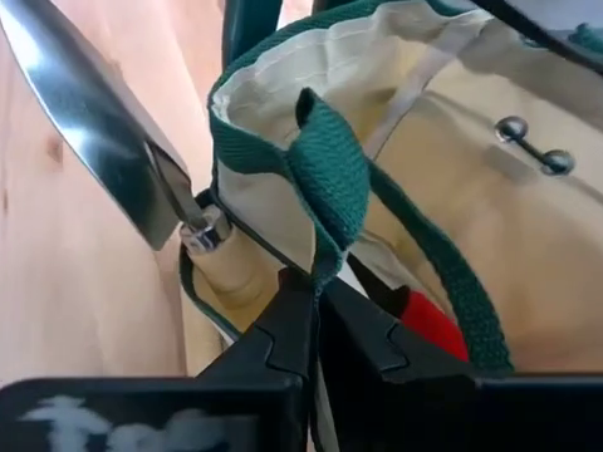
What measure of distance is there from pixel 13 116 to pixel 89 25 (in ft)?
0.304

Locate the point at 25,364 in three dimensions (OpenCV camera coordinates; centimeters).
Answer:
(-12.2, 6.1, 17.4)

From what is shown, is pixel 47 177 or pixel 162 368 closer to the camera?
pixel 162 368

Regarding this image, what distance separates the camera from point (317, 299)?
0.090 m

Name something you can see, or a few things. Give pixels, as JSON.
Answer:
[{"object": "metal trowel blade", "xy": [89, 119]}]

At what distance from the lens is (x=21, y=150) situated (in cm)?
22.0

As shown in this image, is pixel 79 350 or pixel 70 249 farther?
pixel 70 249

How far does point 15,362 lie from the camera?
0.173m

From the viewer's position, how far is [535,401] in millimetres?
37

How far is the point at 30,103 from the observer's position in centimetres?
23.6

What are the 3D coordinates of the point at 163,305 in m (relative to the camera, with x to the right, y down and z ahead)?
(-0.069, 0.040, 0.202)

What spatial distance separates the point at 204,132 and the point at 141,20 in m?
0.112

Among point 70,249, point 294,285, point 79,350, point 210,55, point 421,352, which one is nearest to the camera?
point 421,352

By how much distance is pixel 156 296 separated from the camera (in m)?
0.203

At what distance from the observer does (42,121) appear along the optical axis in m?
0.232

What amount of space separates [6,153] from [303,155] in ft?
0.692

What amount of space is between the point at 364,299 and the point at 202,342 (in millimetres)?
126

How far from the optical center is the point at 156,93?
265 mm
